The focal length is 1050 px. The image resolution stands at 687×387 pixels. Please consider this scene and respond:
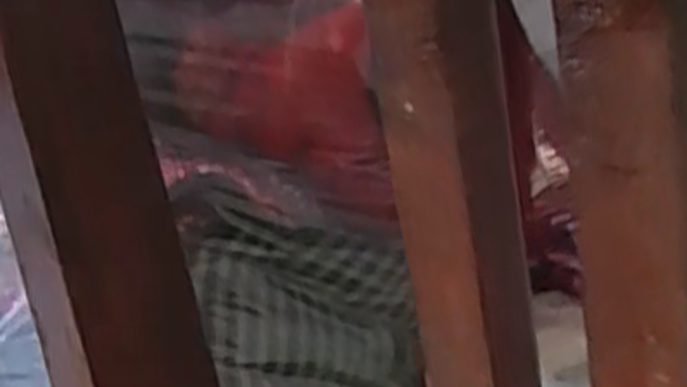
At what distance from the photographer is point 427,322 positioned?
15.9cm

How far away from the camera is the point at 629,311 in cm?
12.7

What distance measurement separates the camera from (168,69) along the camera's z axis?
0.672 m

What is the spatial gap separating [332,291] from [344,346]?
37mm

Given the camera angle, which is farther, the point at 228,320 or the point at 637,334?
the point at 228,320

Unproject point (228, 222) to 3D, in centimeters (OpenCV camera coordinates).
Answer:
(-7.2, 1.8, 65.4)

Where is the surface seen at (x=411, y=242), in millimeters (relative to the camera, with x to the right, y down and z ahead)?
(10, 7, 153)

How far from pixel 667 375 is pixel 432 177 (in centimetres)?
4.0

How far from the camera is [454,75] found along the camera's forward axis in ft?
0.456

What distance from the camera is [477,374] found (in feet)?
0.510

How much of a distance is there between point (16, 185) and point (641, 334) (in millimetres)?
160

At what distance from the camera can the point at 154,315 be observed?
27.2cm

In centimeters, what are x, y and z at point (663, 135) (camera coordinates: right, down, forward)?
(3.5, -0.6, 11.7)

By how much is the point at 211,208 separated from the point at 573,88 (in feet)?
1.773

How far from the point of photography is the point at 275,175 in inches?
26.32

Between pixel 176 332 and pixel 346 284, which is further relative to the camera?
pixel 346 284

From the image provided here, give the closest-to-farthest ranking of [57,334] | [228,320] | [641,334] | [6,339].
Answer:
[641,334] → [57,334] → [228,320] → [6,339]

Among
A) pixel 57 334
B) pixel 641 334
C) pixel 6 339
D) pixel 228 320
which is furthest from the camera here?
pixel 6 339

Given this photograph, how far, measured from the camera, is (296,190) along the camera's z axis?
26.55 inches

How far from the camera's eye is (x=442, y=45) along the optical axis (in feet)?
0.453

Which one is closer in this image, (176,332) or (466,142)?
(466,142)

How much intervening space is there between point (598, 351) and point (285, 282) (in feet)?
1.772

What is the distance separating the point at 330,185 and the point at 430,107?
0.535 metres
